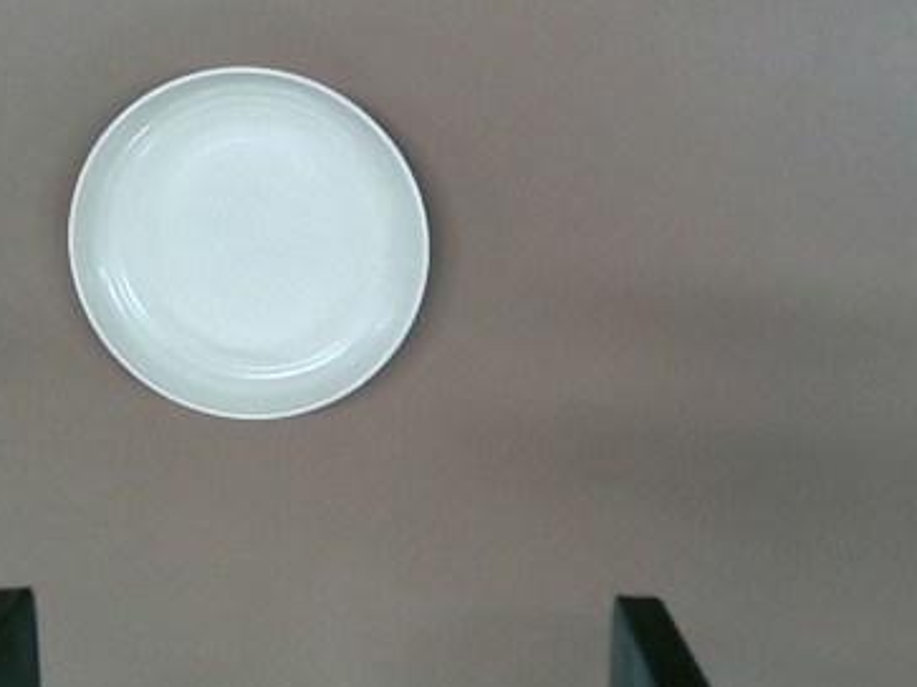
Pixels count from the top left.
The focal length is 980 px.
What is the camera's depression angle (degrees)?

72

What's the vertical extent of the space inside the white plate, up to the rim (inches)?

0.7

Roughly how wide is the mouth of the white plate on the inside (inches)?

7.4

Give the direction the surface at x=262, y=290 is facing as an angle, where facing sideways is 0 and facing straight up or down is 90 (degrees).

89

